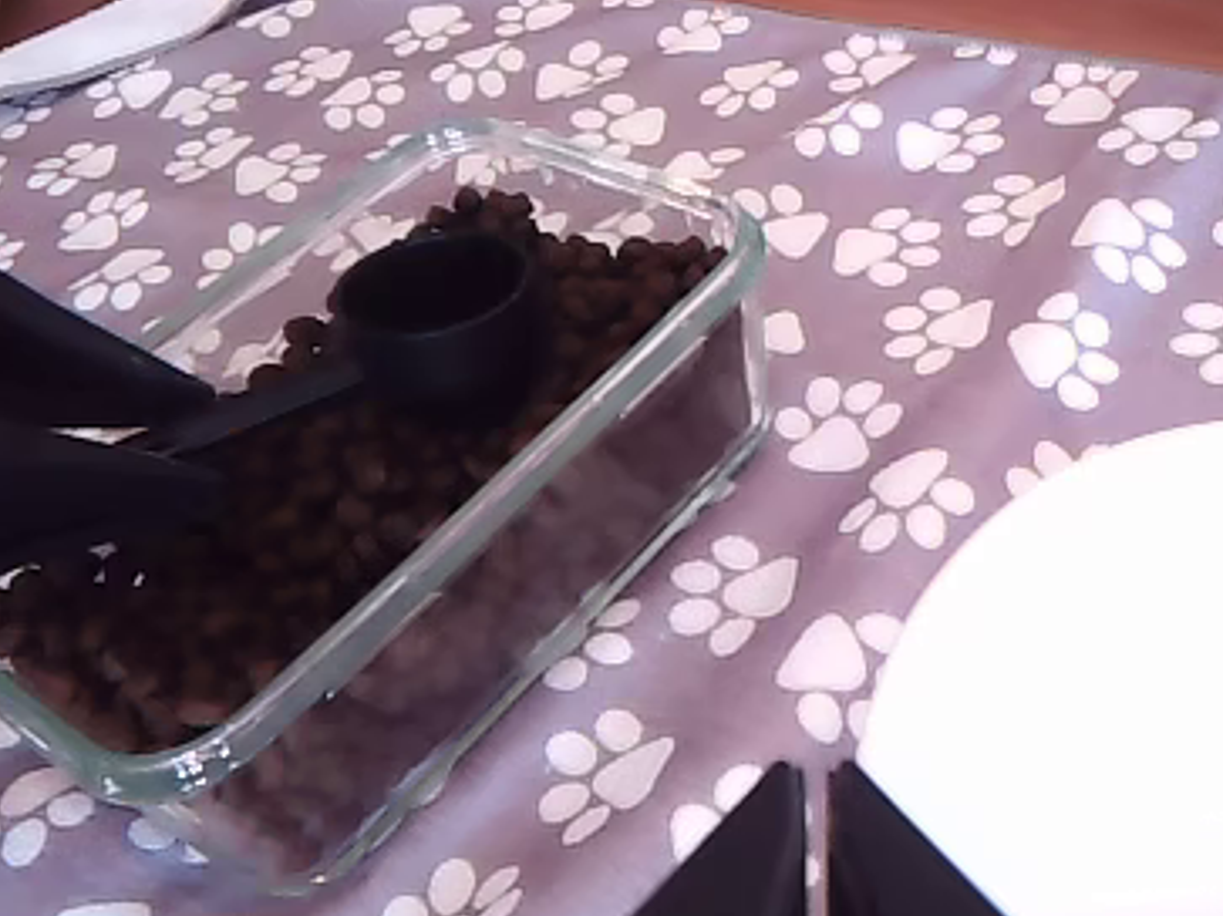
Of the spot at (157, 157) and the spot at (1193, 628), the spot at (1193, 628) is higher.
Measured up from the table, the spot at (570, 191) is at 51mm.
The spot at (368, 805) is 18mm above the table.
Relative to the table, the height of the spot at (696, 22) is 0mm.
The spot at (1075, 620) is 71mm above the table.
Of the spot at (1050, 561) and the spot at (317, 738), the spot at (317, 738) is lower.
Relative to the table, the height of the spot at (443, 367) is 61mm.
